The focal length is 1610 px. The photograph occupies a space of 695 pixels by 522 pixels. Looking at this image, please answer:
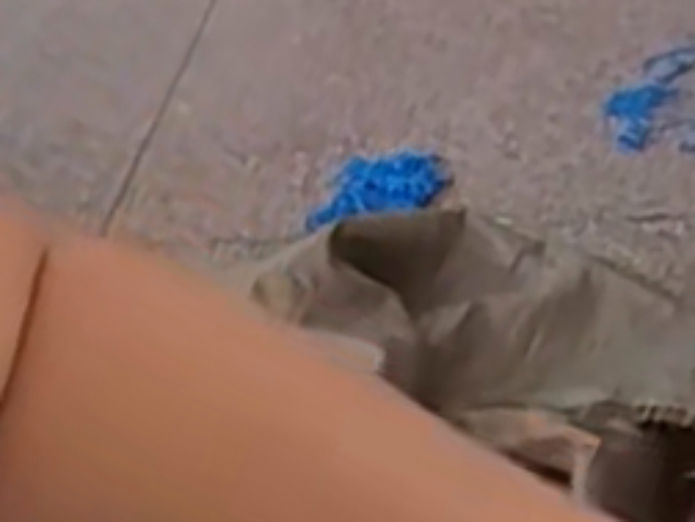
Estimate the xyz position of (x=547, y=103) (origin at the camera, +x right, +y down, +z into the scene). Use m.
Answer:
(0.262, -0.206, 2.086)

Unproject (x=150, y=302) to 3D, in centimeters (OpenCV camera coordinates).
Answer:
(-4.0, 0.8, 33.2)

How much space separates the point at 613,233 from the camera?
71.47 inches

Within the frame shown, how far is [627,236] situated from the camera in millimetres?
1808

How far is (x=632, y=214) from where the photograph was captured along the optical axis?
1.839 m

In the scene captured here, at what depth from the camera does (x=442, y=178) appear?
2.013 m

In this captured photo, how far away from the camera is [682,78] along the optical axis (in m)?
2.067

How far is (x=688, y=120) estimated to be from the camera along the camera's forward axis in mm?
1933

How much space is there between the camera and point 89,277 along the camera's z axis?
33.9cm

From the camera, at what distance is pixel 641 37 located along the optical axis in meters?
2.168

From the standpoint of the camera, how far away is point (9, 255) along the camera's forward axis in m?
0.346

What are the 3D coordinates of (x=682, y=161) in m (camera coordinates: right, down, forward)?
(0.396, -0.117, 1.877)

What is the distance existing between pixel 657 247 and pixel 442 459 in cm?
154.5
